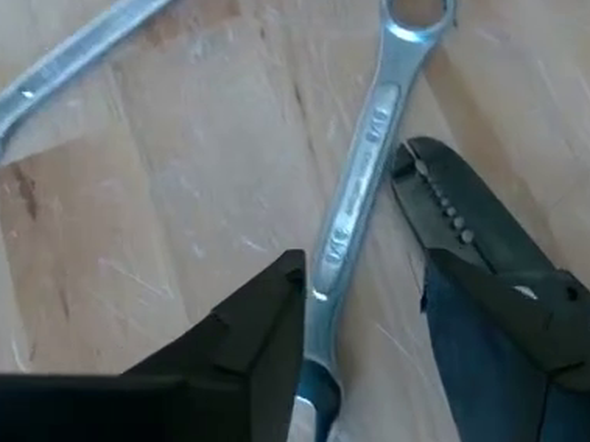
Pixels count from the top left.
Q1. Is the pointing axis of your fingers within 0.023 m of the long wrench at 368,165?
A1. Yes.

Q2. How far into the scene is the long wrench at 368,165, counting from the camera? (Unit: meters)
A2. Roughly 0.143 m from the viewpoint.

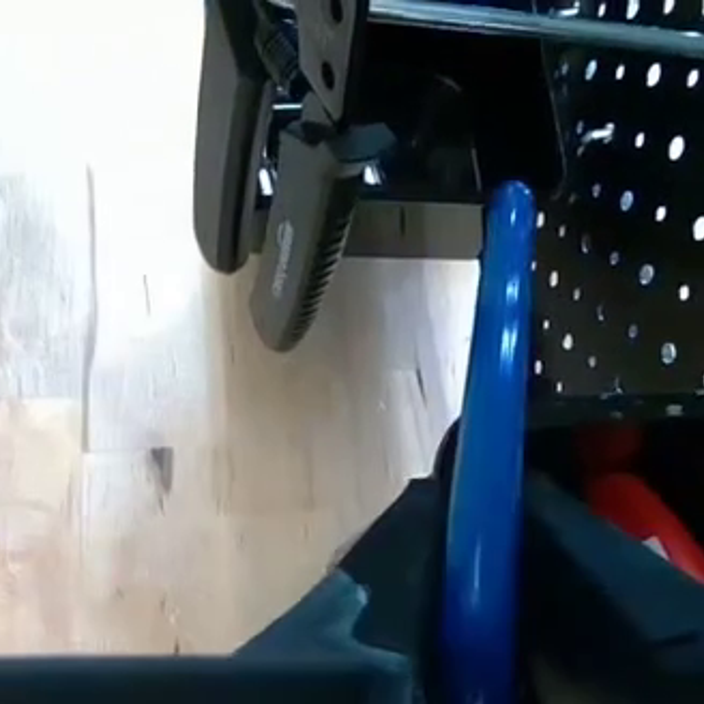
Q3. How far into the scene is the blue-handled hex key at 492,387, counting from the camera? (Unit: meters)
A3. Roughly 0.096 m from the viewpoint.

